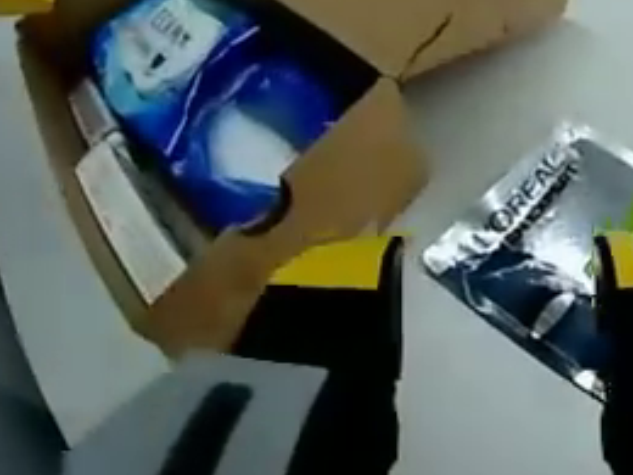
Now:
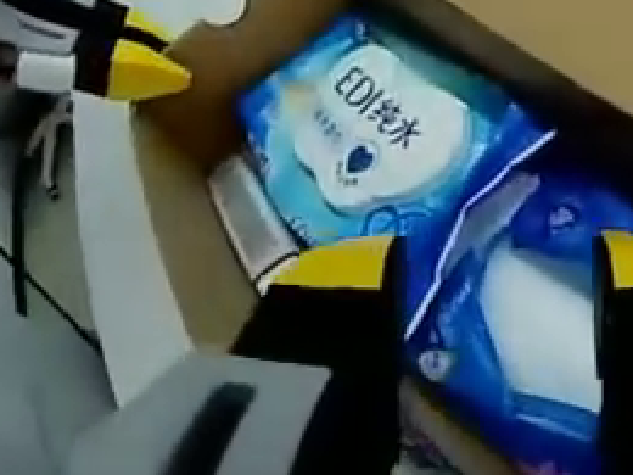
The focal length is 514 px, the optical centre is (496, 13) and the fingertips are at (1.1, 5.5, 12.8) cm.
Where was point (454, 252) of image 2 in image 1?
[199, 104]
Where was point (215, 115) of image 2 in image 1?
[74, 46]
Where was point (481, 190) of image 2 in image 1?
[211, 61]
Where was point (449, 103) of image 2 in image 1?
[211, 22]
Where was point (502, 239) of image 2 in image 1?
[231, 100]
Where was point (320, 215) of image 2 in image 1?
[133, 102]
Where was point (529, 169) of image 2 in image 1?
[252, 58]
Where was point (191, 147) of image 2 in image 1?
[56, 66]
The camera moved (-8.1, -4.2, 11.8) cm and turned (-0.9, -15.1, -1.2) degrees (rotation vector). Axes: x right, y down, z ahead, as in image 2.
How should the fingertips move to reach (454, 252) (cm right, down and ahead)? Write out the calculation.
Match in image 1: (199, 104)
Lens distortion: significant, but it mostly cancels in the depth
With the camera's turn undone = (199, 104) rotated by (0.9, 15.1, 1.2) degrees = (358, 82)
Disparity in y = 82 - 252 = -170 px
Pixels from centre = 82 - 13 = 69 px
Depth = (focal length * move down - pixels from centre * move ahead) / disparity = (514 * (-4.2) - 69 * 11.8) / (-170) = (-2158.8 - 814.2) / (-170) = -2973 / (-170) = 17.5 cm
Right of the camera ≈ -1.6 cm
Down from the camera ≈ 8.8 cm
Offset = (right, down, depth) - fingertips = (-1.6, 8.8, 17.5) - (1.1, 5.5, 12.8) = (-2.7, 3.3, 4.7) cm
Is that point where the fingertips would close? no
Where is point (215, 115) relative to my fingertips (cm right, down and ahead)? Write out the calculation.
Match in image 1: (74, 46)
Lens distortion: significant, but it mostly cancels in the depth
With the camera's turn undone = (74, 46) rotated by (0.9, 15.1, 1.2) degrees = (264, 27)
Disparity in y = 27 - 115 = -88 px
Pixels from centre = 27 - 13 = 14 px
Depth = (focal length * move down - pixels from centre * move ahead) / disparity = (514 * (-4.2) - 14 * 11.8) / (-88) = (-2158.8 - 165.2) / (-88) = -2324 / (-88) = 26.4 cm
Right of the camera ≈ -16.4 cm
Down from the camera ≈ 6.0 cm
Offset = (right, down, depth) - fingertips = (-16.4, 6.0, 26.4) - (1.1, 5.5, 12.8) = (-17.5, 0.5, 13.6) cm
Is that point where the fingertips would close? no
